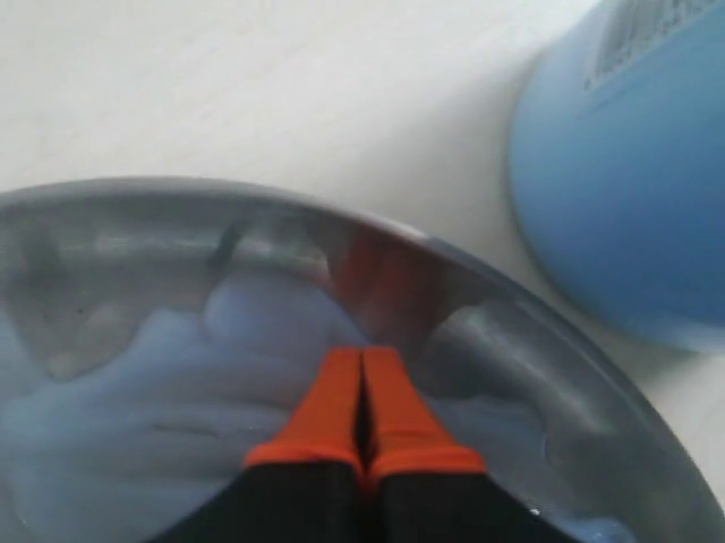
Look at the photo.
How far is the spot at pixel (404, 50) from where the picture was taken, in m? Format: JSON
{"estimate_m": 0.134}

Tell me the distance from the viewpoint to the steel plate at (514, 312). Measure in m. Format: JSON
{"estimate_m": 0.128}

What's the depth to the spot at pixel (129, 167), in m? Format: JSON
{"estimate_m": 0.124}

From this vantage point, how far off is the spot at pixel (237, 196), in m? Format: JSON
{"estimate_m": 0.122}

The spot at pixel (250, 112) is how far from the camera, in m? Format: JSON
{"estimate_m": 0.129}

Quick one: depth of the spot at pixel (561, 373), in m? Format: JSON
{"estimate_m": 0.128}

